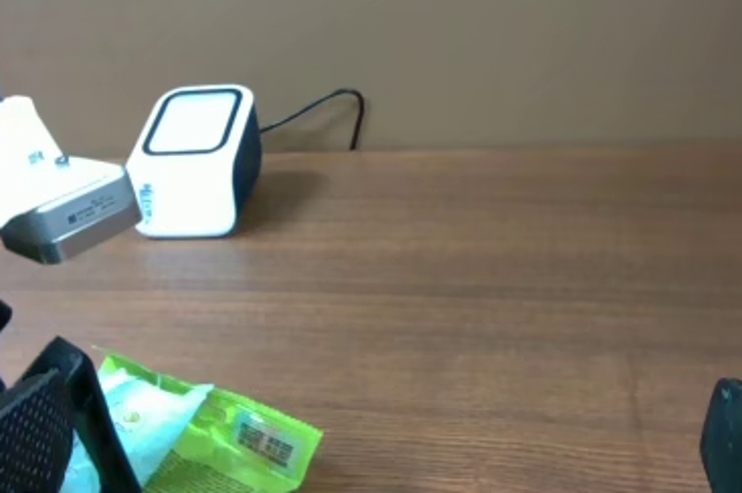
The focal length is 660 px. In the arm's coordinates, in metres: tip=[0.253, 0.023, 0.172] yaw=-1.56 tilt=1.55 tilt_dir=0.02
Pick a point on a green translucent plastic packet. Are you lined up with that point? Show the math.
Green translucent plastic packet: pixel (235, 465)
Going straight down, the gripper lands: below the image
Gap right in the image ≈ -0.082 m
Gap up in the image ≈ 0.128 m
Image right, in the arm's axes = (cos(yaw), sin(yaw)) = (cos(-1.56), sin(-1.56)) = (0.011, -1.000)
Image up, in the arm's axes = (-sin(yaw), cos(yaw)) = (1.000, 0.011)
Move = gap right × image right + gap up × image up = -0.082 × (0.011, -1.000) + 0.128 × (1.000, 0.011) = (0.127, 0.083) m
New position = tip + move = (0.253, 0.023) + (0.127, 0.083) = (0.380, 0.106) m
Length of the move = √(0.127² + 0.083²) = 0.152 m
Lined up (within 0.02 m)? 0.152 ≥ 0.02, so no
